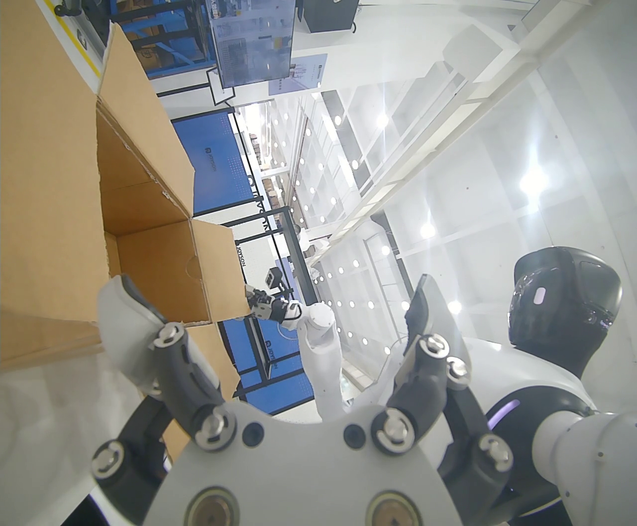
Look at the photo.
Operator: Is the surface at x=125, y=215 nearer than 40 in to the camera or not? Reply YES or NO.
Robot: YES
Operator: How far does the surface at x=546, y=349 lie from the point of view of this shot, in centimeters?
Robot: It's about 40.4 cm away.
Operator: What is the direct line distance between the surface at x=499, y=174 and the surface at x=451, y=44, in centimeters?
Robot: 247.8 cm
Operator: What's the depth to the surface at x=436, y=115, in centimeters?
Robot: About 422.8 cm from the camera.
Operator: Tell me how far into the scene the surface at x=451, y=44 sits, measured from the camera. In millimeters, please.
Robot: 3622 mm or so.
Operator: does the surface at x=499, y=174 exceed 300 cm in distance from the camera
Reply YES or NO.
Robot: YES
